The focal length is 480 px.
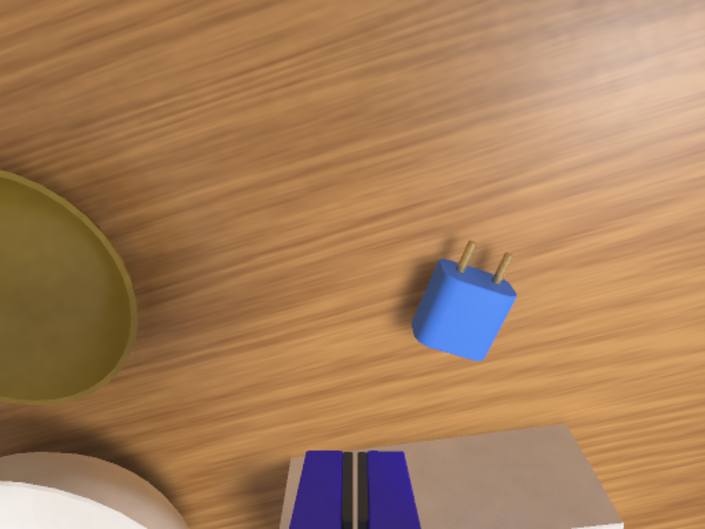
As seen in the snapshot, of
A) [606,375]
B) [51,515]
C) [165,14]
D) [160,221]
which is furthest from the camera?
[51,515]

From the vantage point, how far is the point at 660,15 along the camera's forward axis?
20.0cm

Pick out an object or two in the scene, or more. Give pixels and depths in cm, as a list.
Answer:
- bowl [58, 298]: 24.9 cm
- plug [464, 306]: 22.5 cm

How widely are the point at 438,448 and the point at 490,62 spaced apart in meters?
0.21

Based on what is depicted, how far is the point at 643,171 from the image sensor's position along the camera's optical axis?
226mm

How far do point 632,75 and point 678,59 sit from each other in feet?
0.06

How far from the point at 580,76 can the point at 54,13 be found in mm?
227

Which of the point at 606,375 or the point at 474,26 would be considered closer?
the point at 474,26

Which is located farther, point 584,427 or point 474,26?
point 584,427

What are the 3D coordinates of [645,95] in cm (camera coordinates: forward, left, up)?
(21.2, -13.0, 7.5)

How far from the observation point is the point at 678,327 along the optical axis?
25.8 centimetres

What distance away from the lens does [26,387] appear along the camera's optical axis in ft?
0.81

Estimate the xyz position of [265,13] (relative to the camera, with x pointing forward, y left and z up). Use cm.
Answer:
(20.0, 3.7, 10.5)

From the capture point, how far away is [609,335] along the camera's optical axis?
0.855 feet

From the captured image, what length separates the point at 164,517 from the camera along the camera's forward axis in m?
0.26

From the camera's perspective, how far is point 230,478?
304 mm

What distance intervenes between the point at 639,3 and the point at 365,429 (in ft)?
0.83

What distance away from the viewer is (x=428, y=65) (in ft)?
0.68
